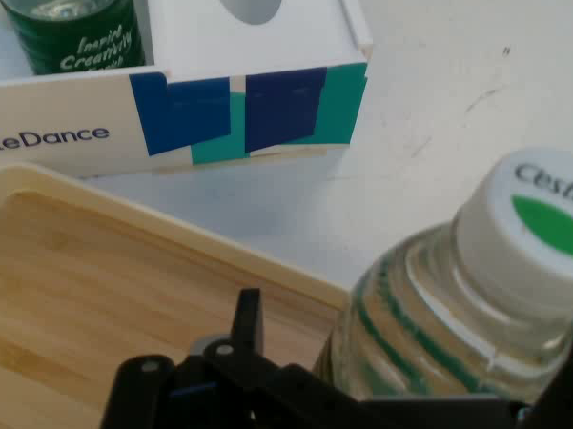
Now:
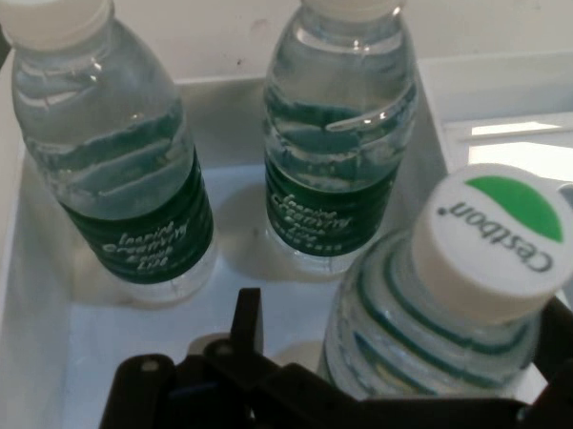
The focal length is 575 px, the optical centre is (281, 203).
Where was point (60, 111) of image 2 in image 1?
out of view
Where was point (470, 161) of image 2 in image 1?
out of view
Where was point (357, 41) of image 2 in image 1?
out of view
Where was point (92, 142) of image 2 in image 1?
out of view
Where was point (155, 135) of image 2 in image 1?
out of view
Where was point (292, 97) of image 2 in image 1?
out of view
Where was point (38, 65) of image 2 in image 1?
out of view
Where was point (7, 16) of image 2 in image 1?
out of view
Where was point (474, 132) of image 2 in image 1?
out of view
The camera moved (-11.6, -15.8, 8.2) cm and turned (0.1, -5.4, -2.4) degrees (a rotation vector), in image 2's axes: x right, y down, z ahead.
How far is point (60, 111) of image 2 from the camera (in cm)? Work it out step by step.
Match in image 1: out of view, so can't triangulate
Estimated depth ≈ 18.2 cm
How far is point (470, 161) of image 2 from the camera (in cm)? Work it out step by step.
Match in image 1: out of view, so can't triangulate
Estimated depth ≈ 26.3 cm
